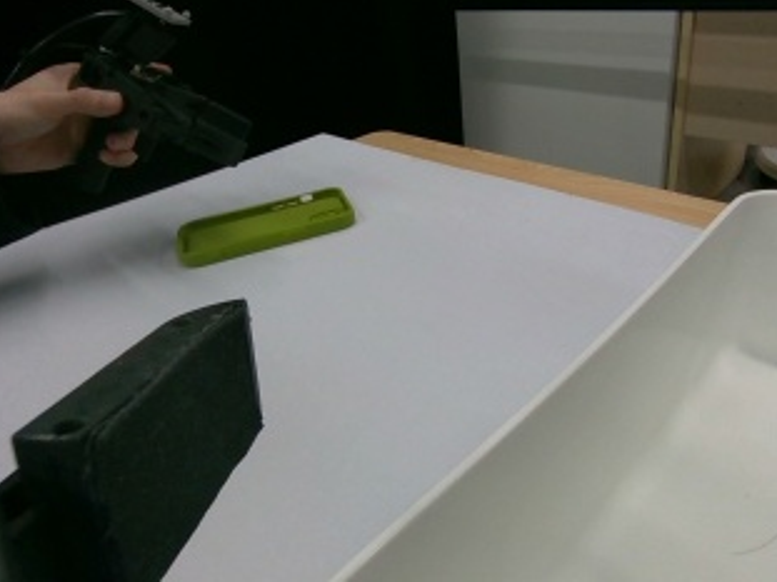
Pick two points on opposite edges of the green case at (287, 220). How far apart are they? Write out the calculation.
True span ~ 15.3 cm
Opposite edges: (179, 248), (351, 205)
Span in pixels = sqrt((351 - 179)**2 + (248 - 205)**2) = 177 px
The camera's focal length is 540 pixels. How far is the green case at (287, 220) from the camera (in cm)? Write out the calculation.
Distance from the camera = focal length * true span / span in pixels = 540 * 15.3 / 177 = 46.7 cm
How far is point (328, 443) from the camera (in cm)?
27.2
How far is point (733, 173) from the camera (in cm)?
188.3
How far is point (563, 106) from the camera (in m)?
1.627
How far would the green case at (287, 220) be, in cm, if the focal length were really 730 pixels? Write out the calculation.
Distance from the camera = focal length * true span / span in pixels = 730 * 15.3 / 177 = 63.1 cm
